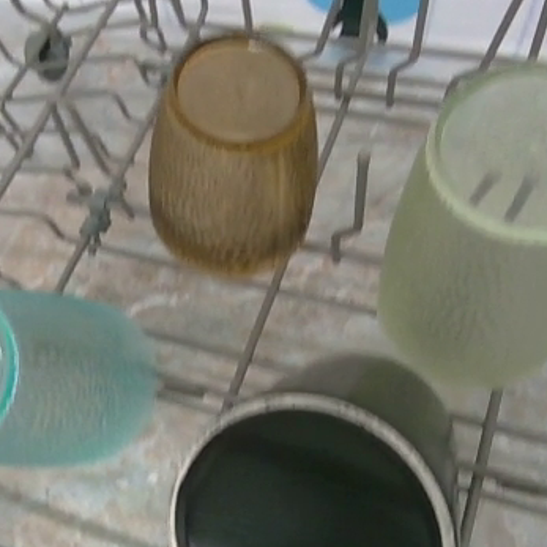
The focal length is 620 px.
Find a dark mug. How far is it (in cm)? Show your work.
Location: (312, 530)
Endpoints: (169, 520), (455, 543)
Span in the image = sqrt((455 - 169)^2 + (543 - 520)^2) = 287 px
True span ≈ 7.7 cm
Depth = focal length * true span / span in the image = 620 * 7.7 / 287 = 16.6 cm
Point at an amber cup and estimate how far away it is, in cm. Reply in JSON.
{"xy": [234, 152], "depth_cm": 20.8}
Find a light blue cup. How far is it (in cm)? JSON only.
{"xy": [13, 380], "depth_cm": 19.3}
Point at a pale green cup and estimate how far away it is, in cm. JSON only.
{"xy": [509, 223], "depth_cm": 16.2}
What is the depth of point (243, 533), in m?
0.169
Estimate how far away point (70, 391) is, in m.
0.220
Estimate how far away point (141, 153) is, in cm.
39.2
